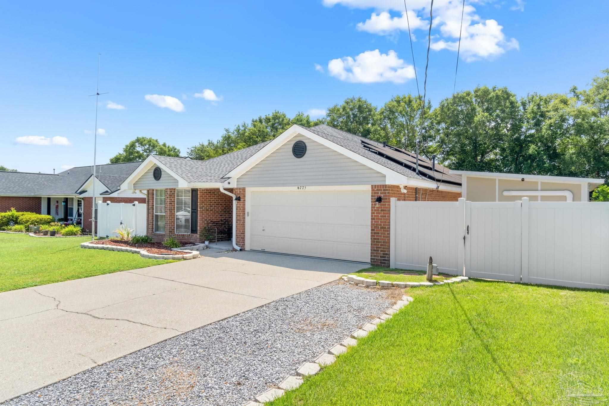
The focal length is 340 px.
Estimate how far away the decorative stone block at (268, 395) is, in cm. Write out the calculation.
Endpoints: (257, 401), (282, 389)
True size ≈ 25.5 cm
Size in pixels = √((282 - 257)² + (401 - 389)²) = 28 px
Depth = focal length · true size / size in pixels = 340 · 25.5 / 28 = 309.6 cm
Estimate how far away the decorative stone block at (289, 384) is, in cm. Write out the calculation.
Endpoints: (279, 387), (302, 378)
True size ≈ 25.3 cm
Size in pixels = √((302 - 279)² + (387 - 378)²) = 25 px
Depth = focal length · true size / size in pixels = 340 · 25.3 / 25 = 344.1 cm
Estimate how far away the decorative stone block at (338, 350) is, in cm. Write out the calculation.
Endpoints: (330, 353), (346, 346)
True size ≈ 20.5 cm
Size in pixels = √((346 - 330)² + (353 - 346)²) = 17 px
Depth = focal length · true size / size in pixels = 340 · 20.5 / 17 = 410.0 cm
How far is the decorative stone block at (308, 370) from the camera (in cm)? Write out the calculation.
Endpoints: (296, 371), (320, 367)
True size ≈ 26.0 cm
Size in pixels = √((320 - 296)² + (371 - 367)²) = 24 px
Depth = focal length · true size / size in pixels = 340 · 26.0 / 24 = 368.3 cm
